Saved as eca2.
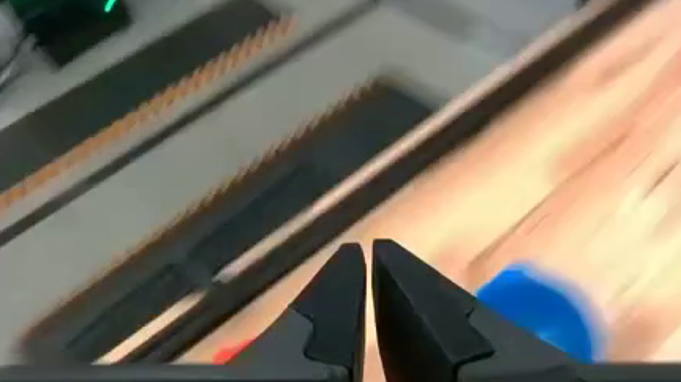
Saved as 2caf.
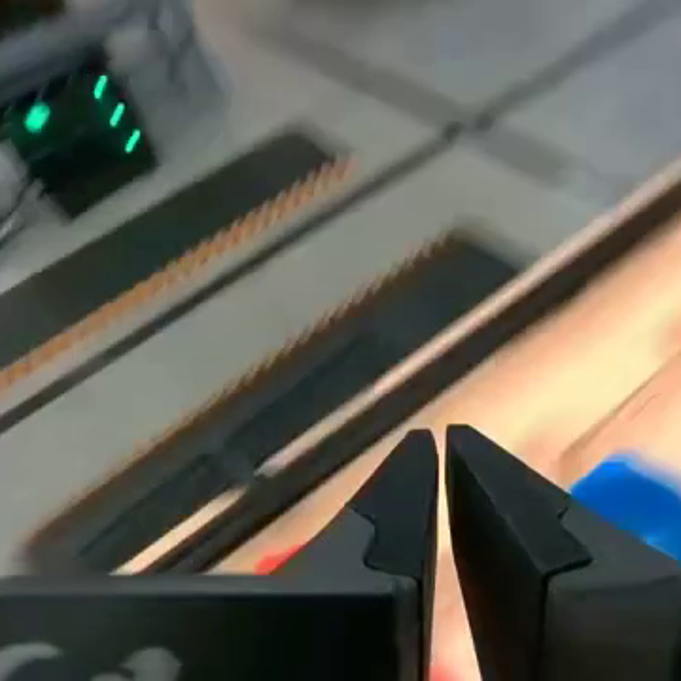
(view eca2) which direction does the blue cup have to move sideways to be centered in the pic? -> left
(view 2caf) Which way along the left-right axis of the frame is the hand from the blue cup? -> left
